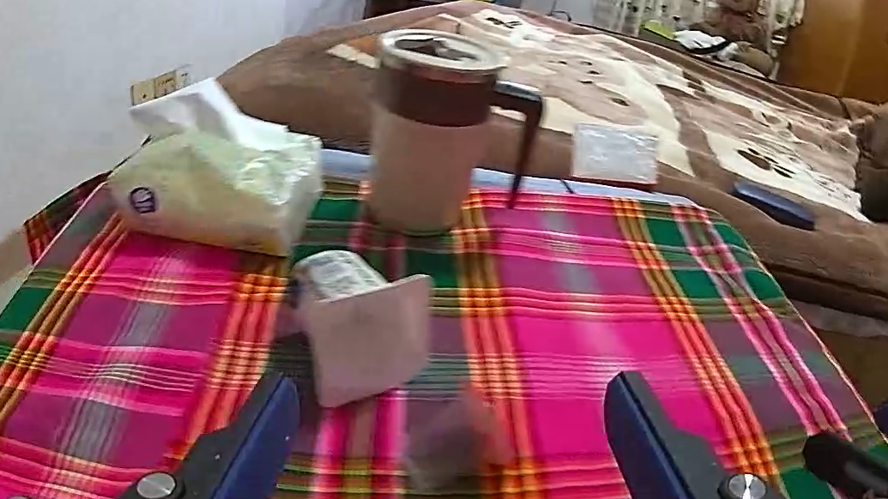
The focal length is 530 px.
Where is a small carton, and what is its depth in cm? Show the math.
Pixel: (371, 338)
Edges: (362, 258), (362, 399)
Size in the image = 399 - 258 = 141 px
Actual size ≈ 7.0 cm
Depth = focal length × actual size / size in the image = 530 × 7.0 / 141 = 26.3 cm
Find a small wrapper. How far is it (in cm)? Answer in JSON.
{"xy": [457, 445], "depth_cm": 23.3}
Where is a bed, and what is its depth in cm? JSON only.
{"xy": [715, 132], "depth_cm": 100.2}
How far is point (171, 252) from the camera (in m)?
0.319
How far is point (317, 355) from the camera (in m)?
0.227
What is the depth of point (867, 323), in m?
0.567
